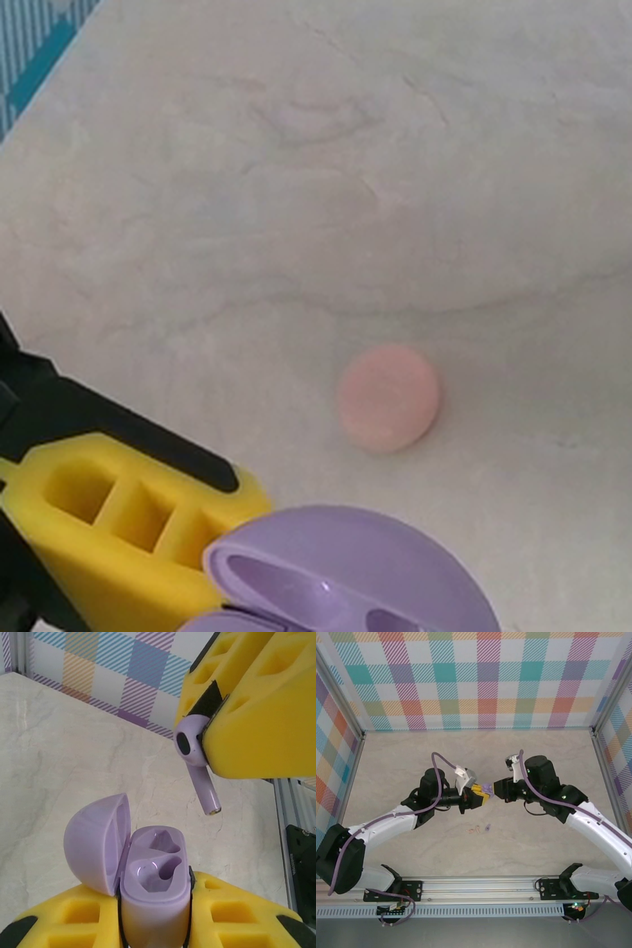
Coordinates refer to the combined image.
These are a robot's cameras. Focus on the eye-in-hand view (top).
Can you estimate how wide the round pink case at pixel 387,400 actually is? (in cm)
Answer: approximately 4.8 centimetres
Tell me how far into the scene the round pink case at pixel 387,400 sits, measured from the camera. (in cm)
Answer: approximately 39.0 centimetres
